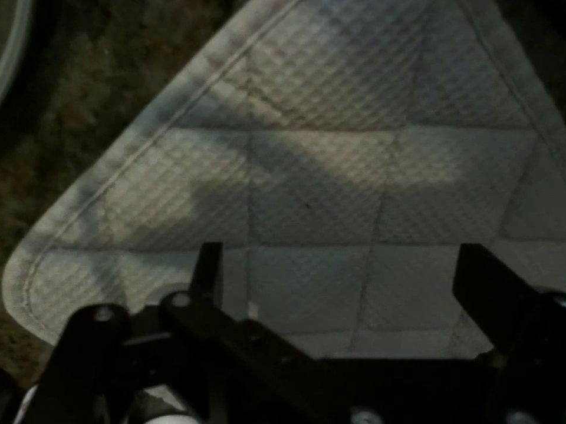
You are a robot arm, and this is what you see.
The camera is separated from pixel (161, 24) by 133 mm.
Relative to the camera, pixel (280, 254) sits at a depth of 179 mm.
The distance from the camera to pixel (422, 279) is 197 mm.
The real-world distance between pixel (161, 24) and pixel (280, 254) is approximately 96 mm.
